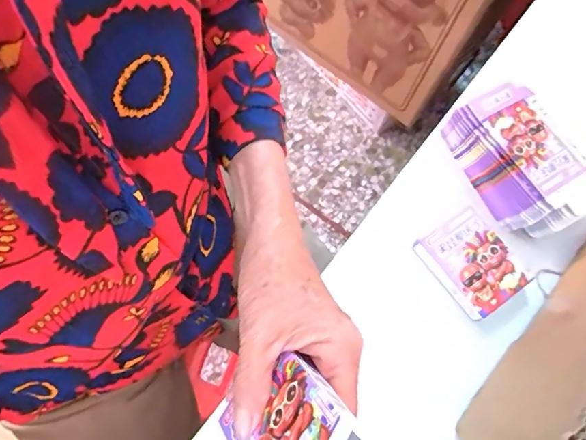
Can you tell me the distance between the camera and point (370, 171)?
1.184 metres

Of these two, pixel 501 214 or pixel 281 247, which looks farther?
pixel 501 214

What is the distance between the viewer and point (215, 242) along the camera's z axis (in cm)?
42.6

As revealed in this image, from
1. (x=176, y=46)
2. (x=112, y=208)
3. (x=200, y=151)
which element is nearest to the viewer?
(x=176, y=46)

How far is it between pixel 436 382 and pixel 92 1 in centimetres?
42.6

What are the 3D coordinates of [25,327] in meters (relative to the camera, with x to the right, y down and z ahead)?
(-0.150, 0.060, 0.241)

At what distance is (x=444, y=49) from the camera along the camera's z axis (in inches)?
32.24

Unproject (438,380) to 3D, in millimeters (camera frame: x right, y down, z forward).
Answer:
(141, 157, 446)

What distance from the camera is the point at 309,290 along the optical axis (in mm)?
253

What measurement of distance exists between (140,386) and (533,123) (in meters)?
0.484

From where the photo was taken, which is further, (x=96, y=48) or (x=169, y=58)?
(x=169, y=58)

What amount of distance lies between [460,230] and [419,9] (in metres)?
0.517

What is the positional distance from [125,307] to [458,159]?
14.38 inches

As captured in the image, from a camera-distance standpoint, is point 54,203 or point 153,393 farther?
point 153,393

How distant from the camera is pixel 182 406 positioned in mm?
529

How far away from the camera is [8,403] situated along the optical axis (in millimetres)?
321

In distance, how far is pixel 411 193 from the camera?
0.534 metres

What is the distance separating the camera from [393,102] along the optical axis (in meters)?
1.023

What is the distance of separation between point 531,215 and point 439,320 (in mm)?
136

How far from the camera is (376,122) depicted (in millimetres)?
1198

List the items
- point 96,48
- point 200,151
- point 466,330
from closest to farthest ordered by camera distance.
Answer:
point 96,48
point 200,151
point 466,330

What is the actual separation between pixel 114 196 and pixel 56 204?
38mm

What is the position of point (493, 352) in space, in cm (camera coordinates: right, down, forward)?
(18.7, 12.4, 43.3)
